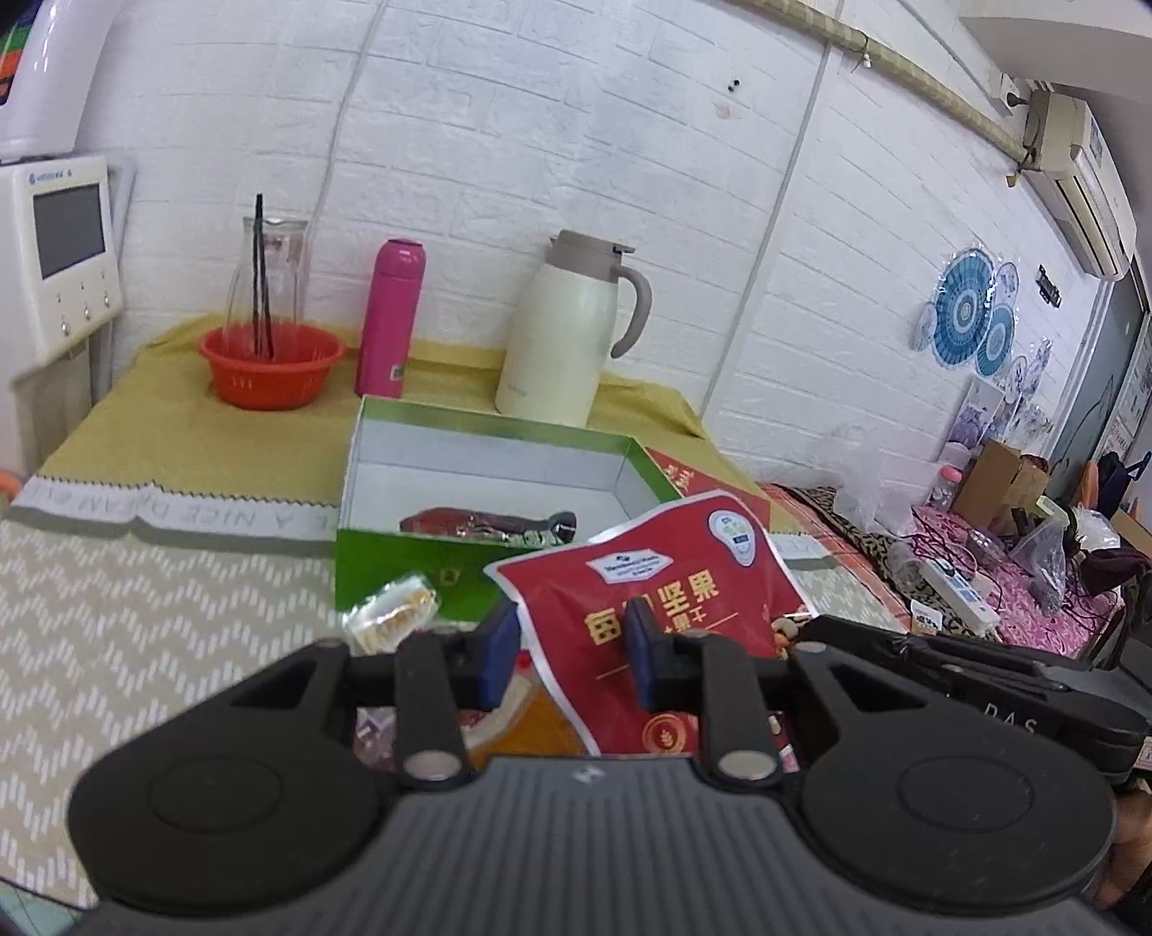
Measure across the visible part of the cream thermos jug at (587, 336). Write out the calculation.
Actual size ~ 15.0 cm
Endpoints: (516, 313), (627, 350)
Apparent size = sqrt((627 - 516)**2 + (350 - 313)**2) = 117 px
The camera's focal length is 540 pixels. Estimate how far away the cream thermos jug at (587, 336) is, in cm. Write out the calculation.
Depth = focal length * actual size / apparent size = 540 * 15.0 / 117 = 69.2 cm
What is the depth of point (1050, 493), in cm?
181.0
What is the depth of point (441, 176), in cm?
59.1
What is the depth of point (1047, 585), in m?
0.931
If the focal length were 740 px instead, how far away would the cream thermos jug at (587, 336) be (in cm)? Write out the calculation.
Depth = focal length * actual size / apparent size = 740 * 15.0 / 117 = 94.9 cm
